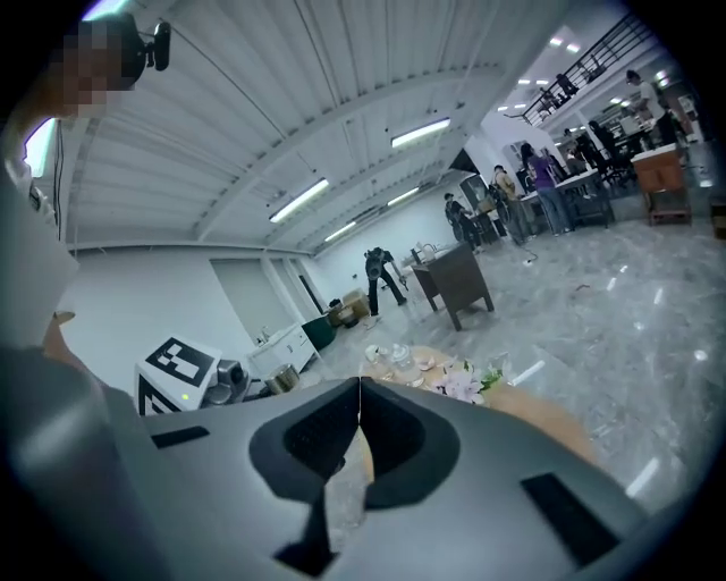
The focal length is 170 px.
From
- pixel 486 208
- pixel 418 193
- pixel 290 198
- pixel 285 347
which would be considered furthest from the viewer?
pixel 418 193

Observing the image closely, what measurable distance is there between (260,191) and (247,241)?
4.600ft

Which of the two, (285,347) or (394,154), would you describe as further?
(394,154)

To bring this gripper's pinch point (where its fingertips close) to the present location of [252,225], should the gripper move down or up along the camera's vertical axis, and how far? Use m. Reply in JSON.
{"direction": "up", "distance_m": 1.378}

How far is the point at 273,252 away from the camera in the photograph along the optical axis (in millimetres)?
4115

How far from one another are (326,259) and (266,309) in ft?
7.468

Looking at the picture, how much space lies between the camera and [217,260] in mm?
2473

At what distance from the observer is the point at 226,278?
253.6 centimetres

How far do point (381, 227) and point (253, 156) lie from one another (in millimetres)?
3602

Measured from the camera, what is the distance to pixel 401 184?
4.330 meters

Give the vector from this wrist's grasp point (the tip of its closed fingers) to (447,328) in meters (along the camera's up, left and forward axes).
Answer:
(-0.309, -0.915, 1.599)

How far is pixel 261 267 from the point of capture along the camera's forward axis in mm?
3675

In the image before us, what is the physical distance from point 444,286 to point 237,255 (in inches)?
140.99

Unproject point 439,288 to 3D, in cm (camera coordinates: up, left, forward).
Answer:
(5.3, -70.0, 147.9)

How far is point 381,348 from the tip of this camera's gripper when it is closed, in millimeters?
708

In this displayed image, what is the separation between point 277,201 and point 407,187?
11.632 ft

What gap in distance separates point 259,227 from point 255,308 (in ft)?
5.346

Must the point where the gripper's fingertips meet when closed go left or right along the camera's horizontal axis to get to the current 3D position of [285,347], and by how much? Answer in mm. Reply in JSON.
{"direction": "left", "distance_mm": 1122}

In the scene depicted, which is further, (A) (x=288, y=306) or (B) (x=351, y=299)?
(B) (x=351, y=299)

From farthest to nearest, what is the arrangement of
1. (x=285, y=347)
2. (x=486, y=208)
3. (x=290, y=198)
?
(x=486, y=208) > (x=290, y=198) > (x=285, y=347)

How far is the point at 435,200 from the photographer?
4.406 m

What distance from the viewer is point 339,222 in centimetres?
461.6

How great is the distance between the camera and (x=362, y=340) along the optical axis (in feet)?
8.971

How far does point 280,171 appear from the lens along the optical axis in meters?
2.025

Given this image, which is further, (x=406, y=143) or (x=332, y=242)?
(x=332, y=242)

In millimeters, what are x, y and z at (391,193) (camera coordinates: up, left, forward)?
(2856, -835, 4400)

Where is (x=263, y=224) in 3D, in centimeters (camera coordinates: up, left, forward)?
(142.3, 198.5, 304.5)
